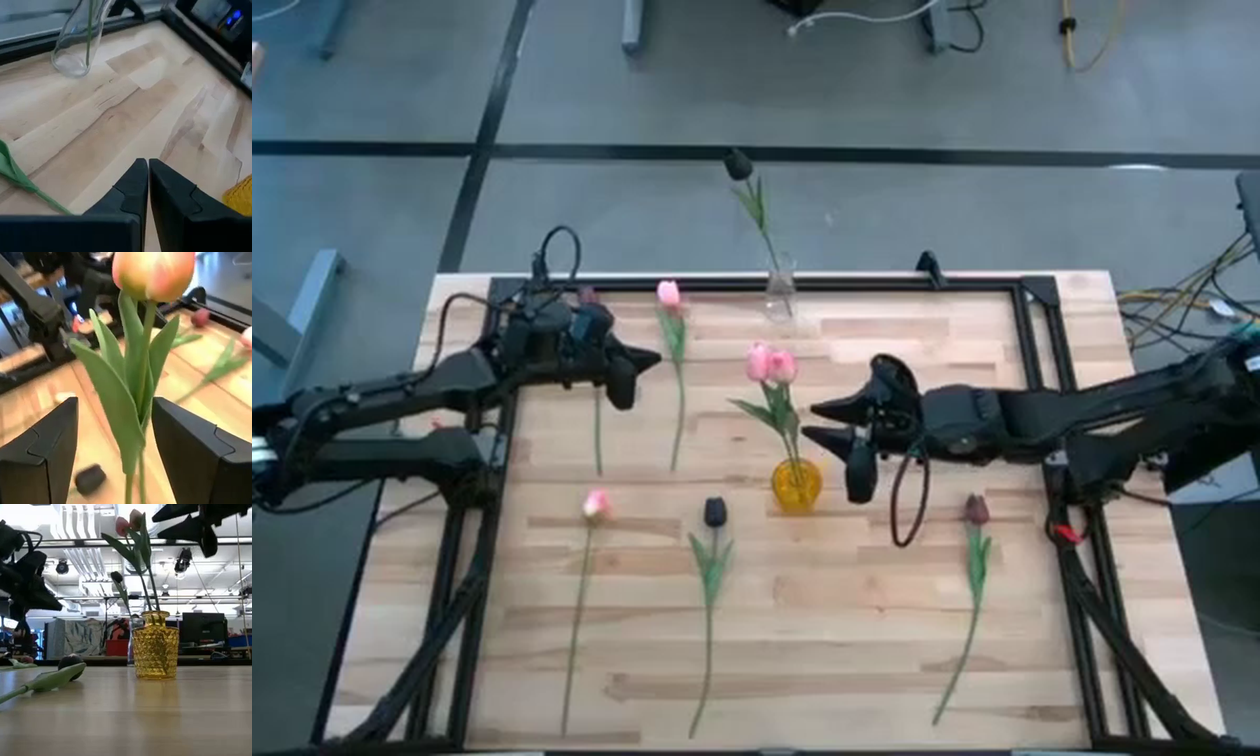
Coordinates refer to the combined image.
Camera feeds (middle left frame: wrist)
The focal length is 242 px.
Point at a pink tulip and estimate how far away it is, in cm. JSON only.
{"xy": [153, 264], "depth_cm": 12.7}
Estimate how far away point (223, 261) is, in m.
2.864
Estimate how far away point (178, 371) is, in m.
0.482
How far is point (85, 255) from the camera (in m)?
0.371
